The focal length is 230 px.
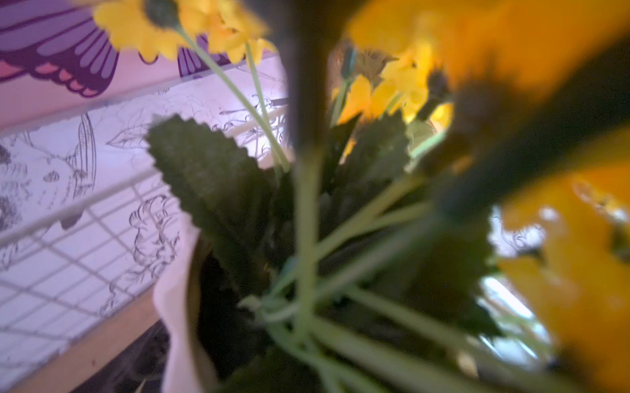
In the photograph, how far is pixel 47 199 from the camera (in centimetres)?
13.3

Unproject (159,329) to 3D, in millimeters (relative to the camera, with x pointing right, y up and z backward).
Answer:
(-69, -55, -97)

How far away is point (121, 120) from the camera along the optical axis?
0.578 feet

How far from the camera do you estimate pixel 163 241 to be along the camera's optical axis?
0.459ft

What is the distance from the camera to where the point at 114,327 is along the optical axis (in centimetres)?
10.5

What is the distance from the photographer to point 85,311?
11.2 cm

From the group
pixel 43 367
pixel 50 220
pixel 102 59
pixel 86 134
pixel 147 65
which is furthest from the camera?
pixel 147 65

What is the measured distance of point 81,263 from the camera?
122mm

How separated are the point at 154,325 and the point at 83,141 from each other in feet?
0.472

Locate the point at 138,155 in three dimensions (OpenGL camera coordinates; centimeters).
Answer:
(-13.5, 2.9, -16.4)

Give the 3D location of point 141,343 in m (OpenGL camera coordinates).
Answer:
(-0.083, -0.066, -0.104)

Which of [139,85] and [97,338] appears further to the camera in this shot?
[139,85]

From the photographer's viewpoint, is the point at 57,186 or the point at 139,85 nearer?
the point at 57,186

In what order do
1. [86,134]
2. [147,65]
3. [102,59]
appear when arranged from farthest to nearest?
[147,65]
[102,59]
[86,134]

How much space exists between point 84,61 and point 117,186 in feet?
0.398

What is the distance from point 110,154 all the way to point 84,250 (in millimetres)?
70

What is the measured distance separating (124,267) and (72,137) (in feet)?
0.361

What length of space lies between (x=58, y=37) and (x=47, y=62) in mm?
21

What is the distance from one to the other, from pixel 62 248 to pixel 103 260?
2.4cm

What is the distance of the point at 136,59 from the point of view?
0.203 meters

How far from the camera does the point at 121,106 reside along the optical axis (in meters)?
0.183

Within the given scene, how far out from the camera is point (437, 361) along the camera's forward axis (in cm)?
6.3

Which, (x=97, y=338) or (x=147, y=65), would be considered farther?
(x=147, y=65)
